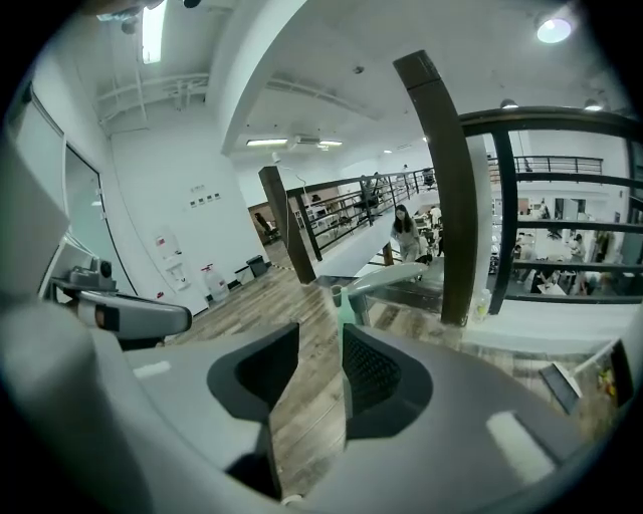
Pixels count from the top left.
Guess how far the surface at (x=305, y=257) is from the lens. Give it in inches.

Roughly 64.1 in

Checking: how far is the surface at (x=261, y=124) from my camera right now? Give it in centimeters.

Roughly 345.5 cm

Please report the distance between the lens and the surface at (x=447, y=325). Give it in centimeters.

Roughly 66.2 cm

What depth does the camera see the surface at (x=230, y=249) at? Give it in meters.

Roughly 2.285 m

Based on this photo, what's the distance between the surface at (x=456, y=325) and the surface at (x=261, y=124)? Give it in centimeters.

Roughly 557.7 cm

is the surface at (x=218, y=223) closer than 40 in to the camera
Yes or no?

No

